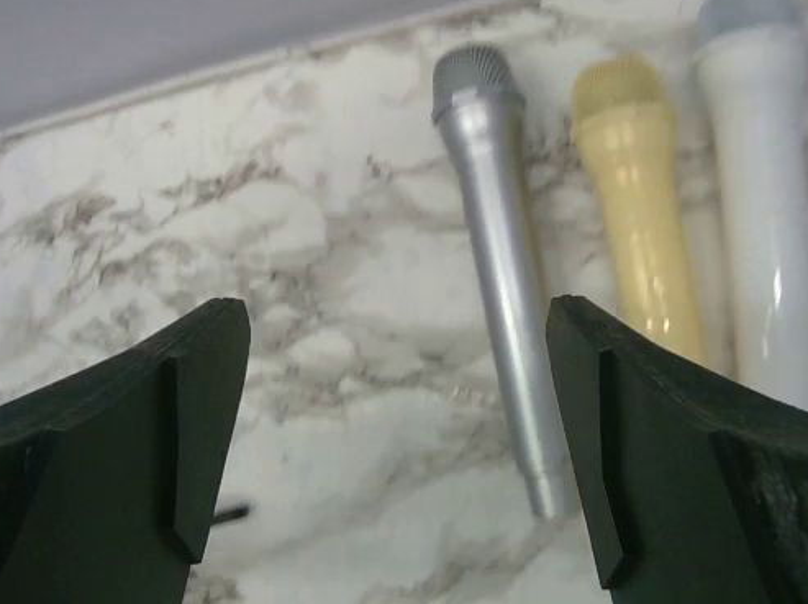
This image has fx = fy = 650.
- To separate the beige microphone near column 621, row 108 from the mic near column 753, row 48 by inserting the gripper between them, on which side of the beige microphone near column 621, row 108 does it enter in the image, left or right? Format: JSON
- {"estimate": "right"}
- If someone who confuses left with right were asked to point at the object on the right here, which would they point at, the mic or the silver microphone near column 479, row 105? Format: JSON
- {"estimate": "the silver microphone"}
- Would moving the beige microphone near column 621, row 108 leftward in the camera view bring it horizontally closer to the silver microphone near column 479, row 105? Format: JSON
- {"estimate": "yes"}
